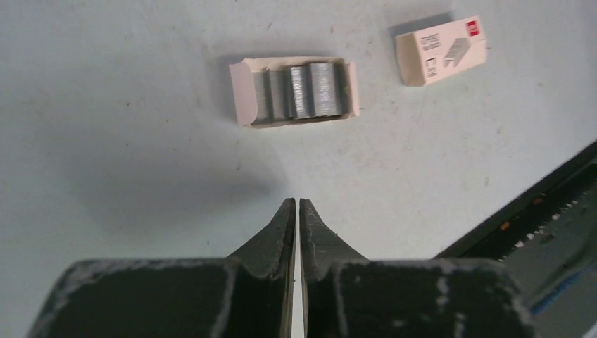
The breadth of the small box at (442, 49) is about 0.03 m.
